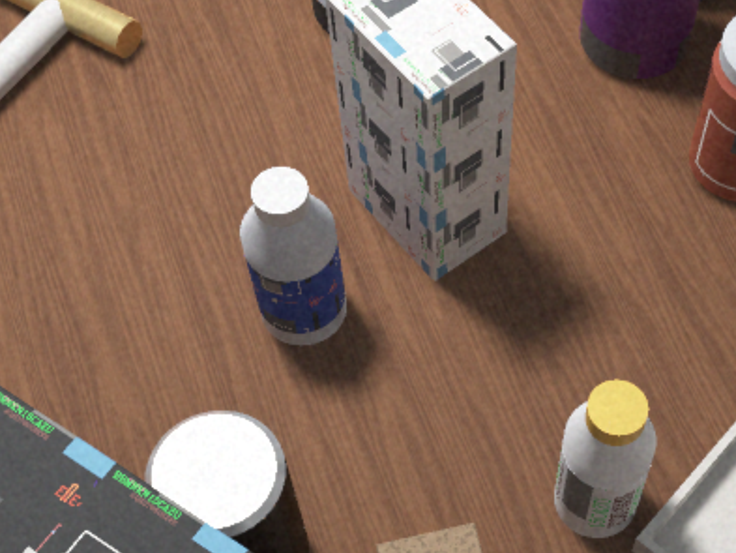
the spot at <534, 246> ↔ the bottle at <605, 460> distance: 21 cm
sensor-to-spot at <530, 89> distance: 89 cm
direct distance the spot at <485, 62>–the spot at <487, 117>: 5 cm
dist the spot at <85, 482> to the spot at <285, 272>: 32 cm
